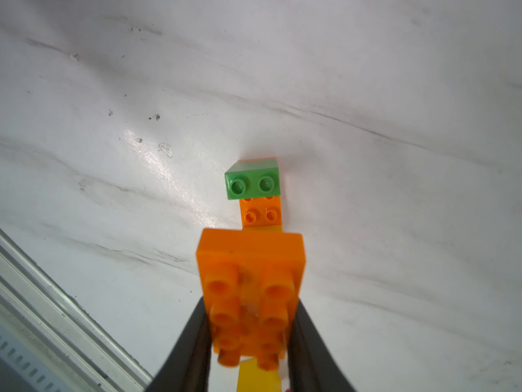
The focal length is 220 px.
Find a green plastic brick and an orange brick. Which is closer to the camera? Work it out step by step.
Green plastic brick: pixel (252, 178), depth ≈ 12.8 cm
Orange brick: pixel (252, 264), depth ≈ 6.6 cm
Compare the depths: 6.6 < 12.8
Closer: orange brick
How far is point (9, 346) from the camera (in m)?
0.243
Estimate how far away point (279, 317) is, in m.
0.068
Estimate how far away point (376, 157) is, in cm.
16.2
